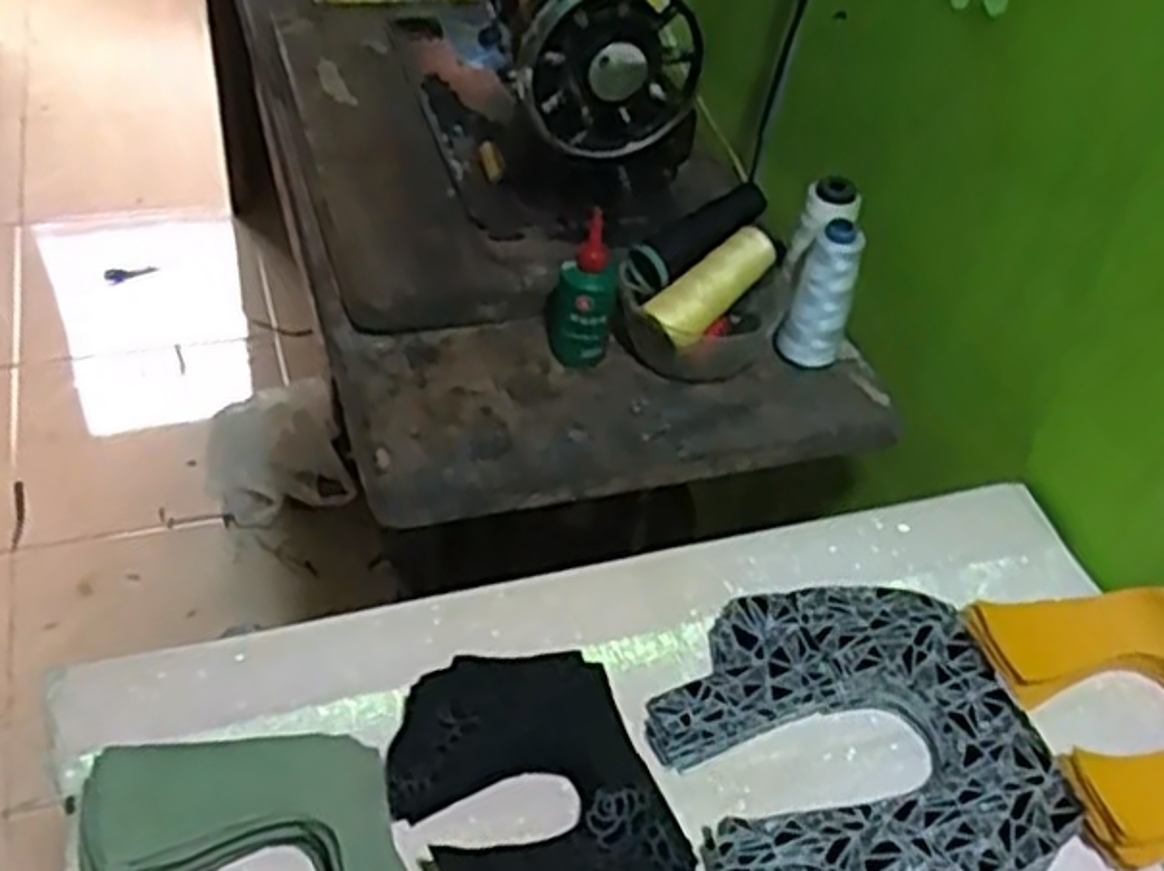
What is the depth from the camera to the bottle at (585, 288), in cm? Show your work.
Edges: (597, 208), (570, 367)
Real size across the line of sight ≈ 11.4 cm
Apparent size = √((597 - 570)² + (367 - 208)²) = 161 px
Focal length ≈ 1170 px
Depth = focal length × real size / apparent size = 1170 × 11.4 / 161 = 82.8 cm
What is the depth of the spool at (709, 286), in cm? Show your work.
Edges: (662, 329), (772, 242)
Real size across the line of sight ≈ 10.0 cm
Apparent size = √((772 - 662)² + (329 - 242)²) = 140 px
Depth = focal length × real size / apparent size = 1170 × 10.0 / 140 = 83.6 cm
